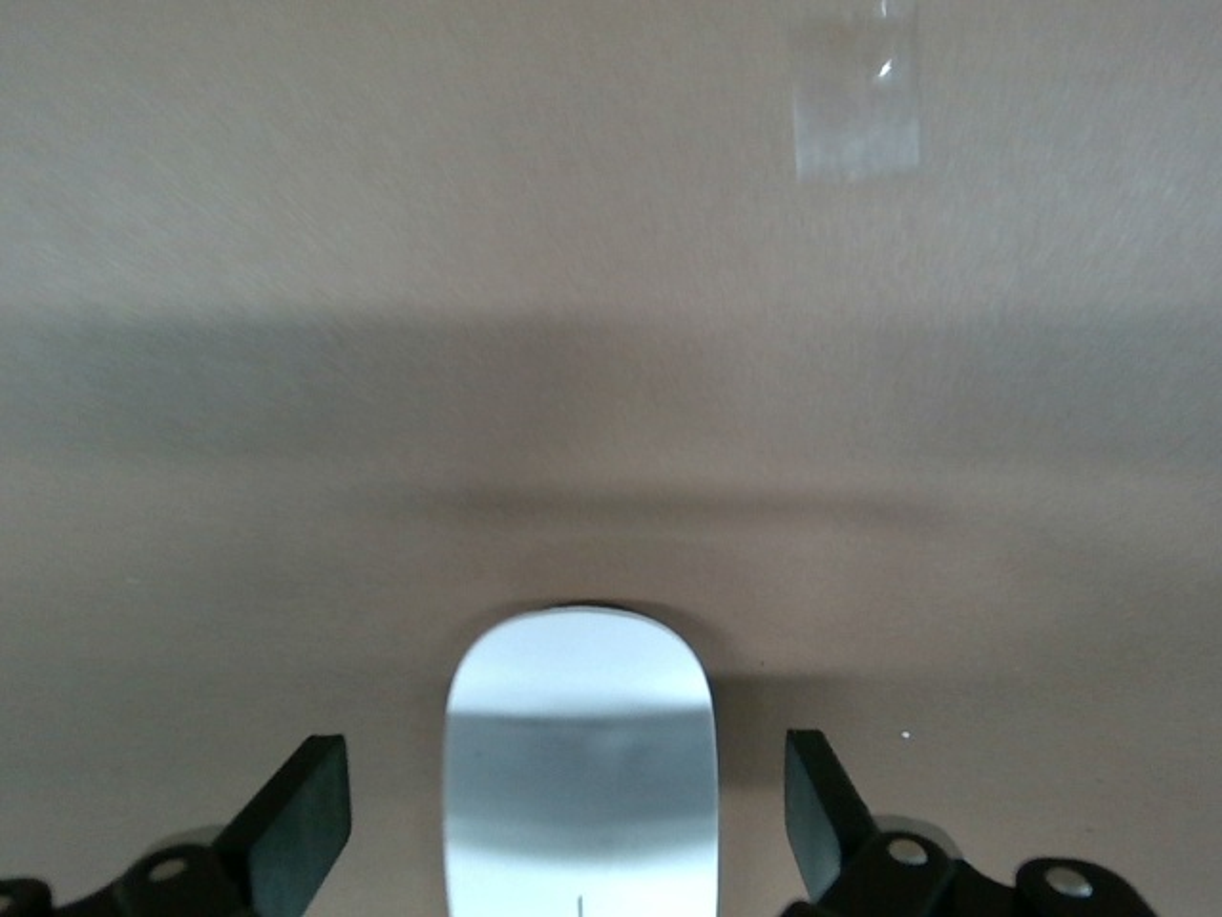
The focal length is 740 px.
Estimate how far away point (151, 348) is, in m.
0.156
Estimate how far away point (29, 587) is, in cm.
16.8
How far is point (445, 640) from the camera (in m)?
0.168
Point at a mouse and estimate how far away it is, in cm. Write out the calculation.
Location: (579, 784)
Edge pixels: (443, 761), (716, 761)
Size in the image = 716 - 443 = 273 px
Physical size ≈ 5.9 cm
Depth = focal length * physical size / size in the image = 740 * 5.9 / 273 = 16.0 cm
